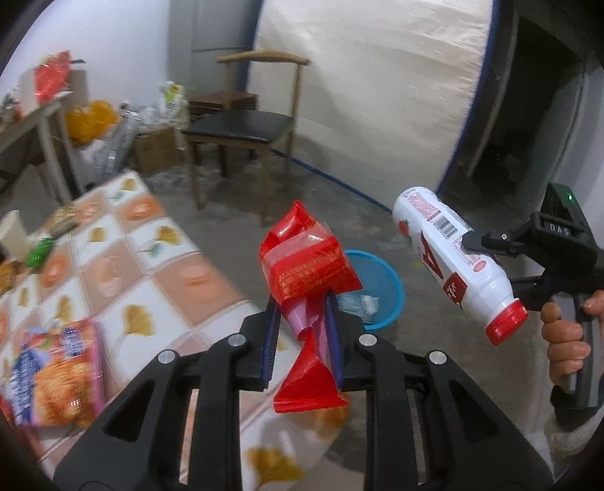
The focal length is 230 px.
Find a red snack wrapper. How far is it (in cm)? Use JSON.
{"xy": [302, 260], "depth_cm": 11.0}
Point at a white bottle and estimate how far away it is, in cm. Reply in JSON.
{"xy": [472, 280], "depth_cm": 14.7}
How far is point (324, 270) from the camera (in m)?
0.110
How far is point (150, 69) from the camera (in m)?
1.243
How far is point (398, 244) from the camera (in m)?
1.037
